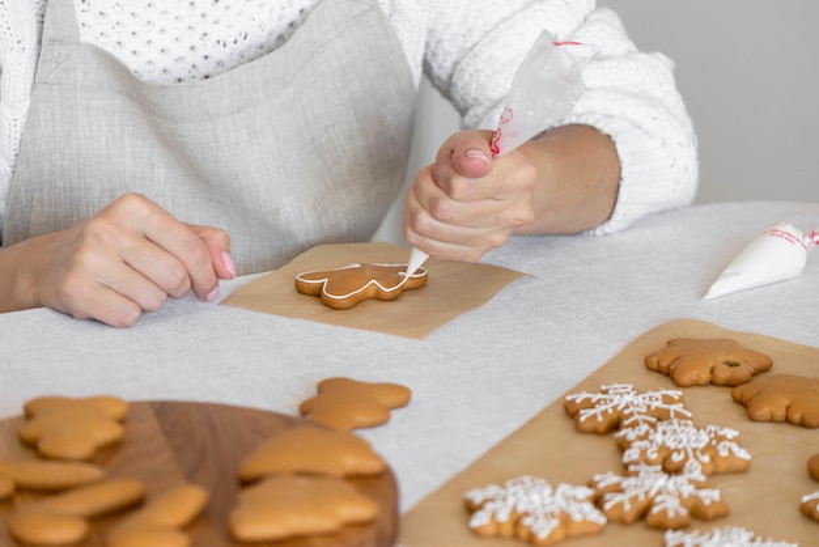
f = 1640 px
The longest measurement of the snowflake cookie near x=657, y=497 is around 3.4in.
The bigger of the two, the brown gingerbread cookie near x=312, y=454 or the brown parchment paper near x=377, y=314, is the brown parchment paper.
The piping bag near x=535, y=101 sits 51.8in from the camera.
